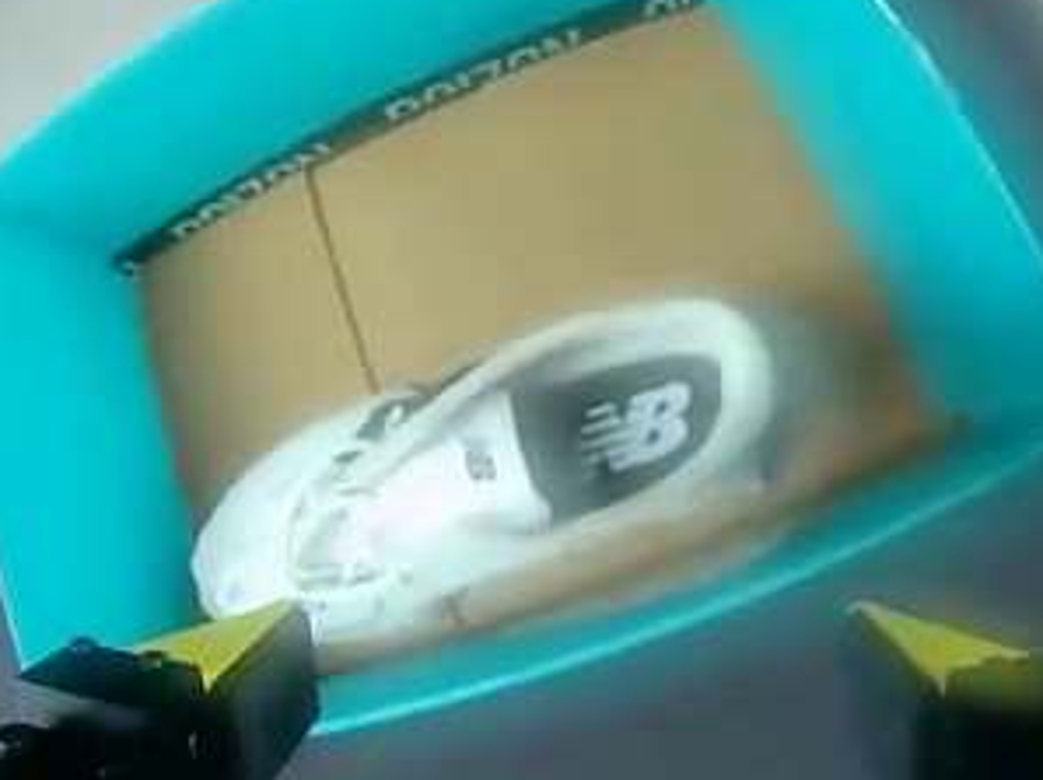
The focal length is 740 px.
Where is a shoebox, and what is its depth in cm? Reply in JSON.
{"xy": [589, 75], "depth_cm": 38.5}
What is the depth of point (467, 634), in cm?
33.7
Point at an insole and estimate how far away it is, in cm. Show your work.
Position in the image: (603, 435)
Edge pixels: (610, 369), (639, 492)
Size in pixels = √((639 − 610)² + (492 − 369)²) = 126 px
True size ≈ 5.1 cm
Depth = focal length × true size / size in pixels = 740 × 5.1 / 126 = 30.0 cm
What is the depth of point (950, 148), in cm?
21.4
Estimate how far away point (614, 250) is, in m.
0.367
